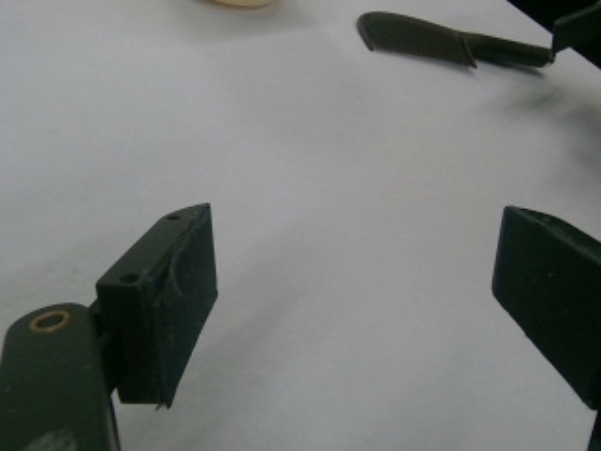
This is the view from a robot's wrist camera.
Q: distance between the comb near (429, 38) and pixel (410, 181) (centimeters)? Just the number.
17.4
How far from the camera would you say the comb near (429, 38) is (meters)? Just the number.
0.339
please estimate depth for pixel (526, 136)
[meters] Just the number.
0.317
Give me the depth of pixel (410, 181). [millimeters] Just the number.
235
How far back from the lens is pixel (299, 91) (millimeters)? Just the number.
246
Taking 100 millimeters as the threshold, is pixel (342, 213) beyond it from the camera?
yes
